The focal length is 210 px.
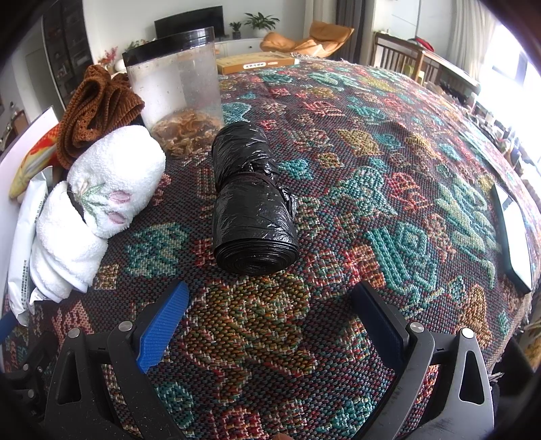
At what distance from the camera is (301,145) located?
0.185 meters

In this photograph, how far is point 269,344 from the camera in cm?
9.3

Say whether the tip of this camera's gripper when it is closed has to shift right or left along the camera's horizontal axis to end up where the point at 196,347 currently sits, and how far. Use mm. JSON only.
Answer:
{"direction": "left", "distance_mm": 38}

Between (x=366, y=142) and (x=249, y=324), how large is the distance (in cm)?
20.2

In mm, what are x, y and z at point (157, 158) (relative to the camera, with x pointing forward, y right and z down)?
(131, -79, -48)

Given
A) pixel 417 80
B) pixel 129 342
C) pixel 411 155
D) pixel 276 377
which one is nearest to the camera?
pixel 129 342

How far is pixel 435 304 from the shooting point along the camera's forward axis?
0.096 metres

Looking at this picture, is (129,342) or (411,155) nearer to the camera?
(129,342)

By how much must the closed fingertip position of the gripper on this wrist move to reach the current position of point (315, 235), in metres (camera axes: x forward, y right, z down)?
(0.001, 0.029, -0.030)

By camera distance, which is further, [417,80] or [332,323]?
[417,80]

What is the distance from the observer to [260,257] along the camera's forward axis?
0.304 ft

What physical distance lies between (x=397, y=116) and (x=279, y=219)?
0.293 meters

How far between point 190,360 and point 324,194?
0.457 ft

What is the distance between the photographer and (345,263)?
0.386 feet

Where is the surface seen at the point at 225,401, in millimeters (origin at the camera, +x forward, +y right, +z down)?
(75, -21, 89)

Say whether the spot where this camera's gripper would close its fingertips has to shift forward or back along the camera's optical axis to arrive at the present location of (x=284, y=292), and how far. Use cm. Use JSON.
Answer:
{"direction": "back", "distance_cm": 2.0}

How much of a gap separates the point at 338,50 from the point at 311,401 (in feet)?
8.919

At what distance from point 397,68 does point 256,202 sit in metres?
2.373

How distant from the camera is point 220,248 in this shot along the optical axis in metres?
0.092

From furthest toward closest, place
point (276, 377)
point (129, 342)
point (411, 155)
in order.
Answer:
point (411, 155) → point (276, 377) → point (129, 342)

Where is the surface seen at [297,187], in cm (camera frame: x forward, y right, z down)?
(15.5, 2.2, -2.8)

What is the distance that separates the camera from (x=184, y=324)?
0.099m

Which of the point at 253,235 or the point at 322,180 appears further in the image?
the point at 322,180

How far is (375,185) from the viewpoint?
0.153 meters

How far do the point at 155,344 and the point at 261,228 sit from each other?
69 millimetres

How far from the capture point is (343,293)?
10.7cm

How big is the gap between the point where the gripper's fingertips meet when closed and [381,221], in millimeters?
89
